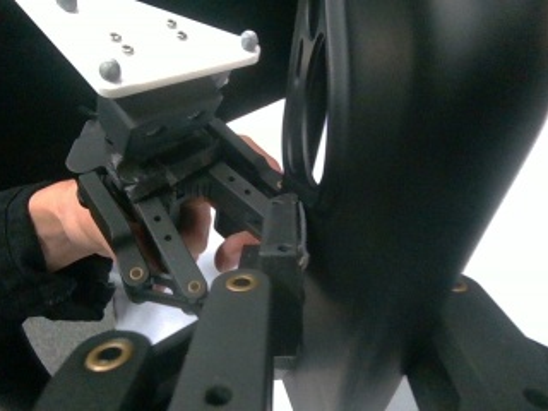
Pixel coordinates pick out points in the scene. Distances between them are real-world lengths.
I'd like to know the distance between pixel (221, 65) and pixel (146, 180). 6.1 cm
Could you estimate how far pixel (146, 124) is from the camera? 14.9 cm
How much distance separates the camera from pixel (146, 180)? 16.7 cm
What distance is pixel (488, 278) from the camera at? 25.4 cm
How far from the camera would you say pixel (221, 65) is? 14.1 cm
